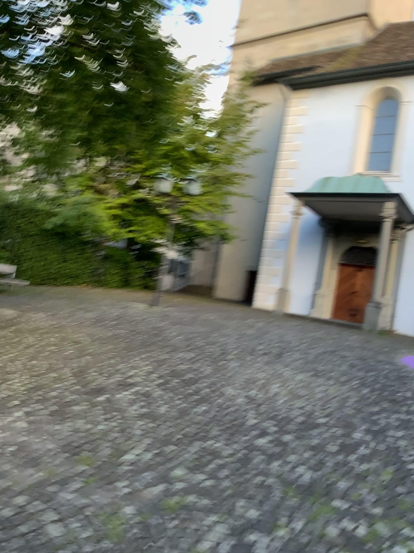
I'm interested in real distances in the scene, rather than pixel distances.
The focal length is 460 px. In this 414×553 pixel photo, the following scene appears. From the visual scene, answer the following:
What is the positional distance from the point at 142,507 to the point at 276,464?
1096mm

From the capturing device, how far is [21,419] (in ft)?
11.7

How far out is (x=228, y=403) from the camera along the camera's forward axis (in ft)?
14.9

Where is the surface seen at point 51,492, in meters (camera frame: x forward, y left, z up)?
(2.50, 0.84, -1.21)

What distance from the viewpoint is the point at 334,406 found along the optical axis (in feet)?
15.7

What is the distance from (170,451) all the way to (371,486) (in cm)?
135

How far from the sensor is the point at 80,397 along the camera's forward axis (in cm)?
421

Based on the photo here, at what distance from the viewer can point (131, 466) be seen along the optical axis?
2914mm

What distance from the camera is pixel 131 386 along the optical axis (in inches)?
187

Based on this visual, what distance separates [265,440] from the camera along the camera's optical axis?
142 inches

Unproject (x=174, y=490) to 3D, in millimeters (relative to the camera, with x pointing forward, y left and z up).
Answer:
(2660, 183, -1276)

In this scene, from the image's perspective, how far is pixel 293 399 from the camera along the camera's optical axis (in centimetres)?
490

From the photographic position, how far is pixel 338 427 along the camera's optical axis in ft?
13.4

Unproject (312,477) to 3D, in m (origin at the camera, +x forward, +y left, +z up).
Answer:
(3.01, -0.70, -1.36)
